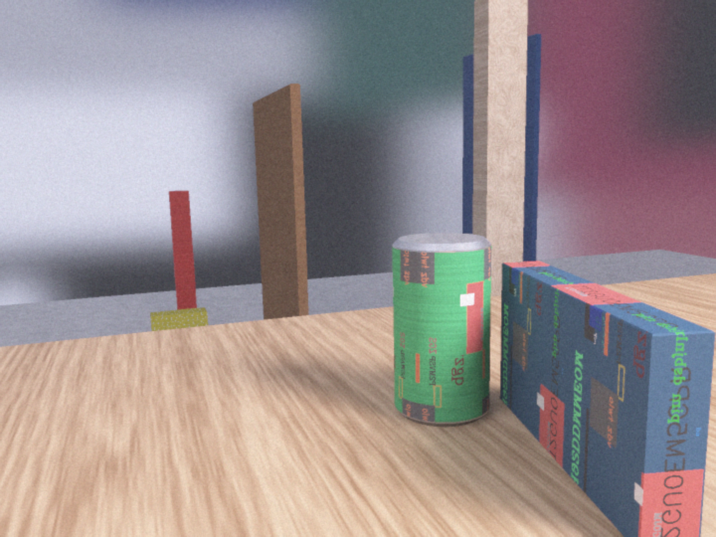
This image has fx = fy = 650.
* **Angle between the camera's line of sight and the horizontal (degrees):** 10°
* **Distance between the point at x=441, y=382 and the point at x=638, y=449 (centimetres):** 15 centimetres
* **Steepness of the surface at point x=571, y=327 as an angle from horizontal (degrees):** 90°
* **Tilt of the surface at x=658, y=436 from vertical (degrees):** 0°
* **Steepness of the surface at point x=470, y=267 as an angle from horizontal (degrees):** 90°
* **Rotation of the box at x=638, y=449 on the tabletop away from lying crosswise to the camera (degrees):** 84°
